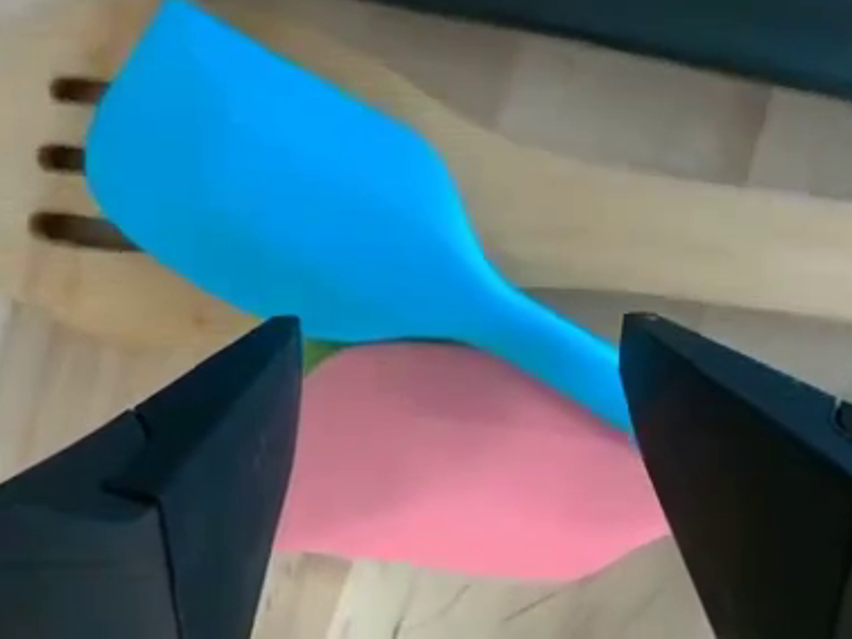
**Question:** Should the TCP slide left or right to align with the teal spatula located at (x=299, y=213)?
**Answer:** Left, as far as I can tell.

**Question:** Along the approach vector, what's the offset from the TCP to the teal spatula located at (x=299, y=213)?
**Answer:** Estimated 0.7 cm.

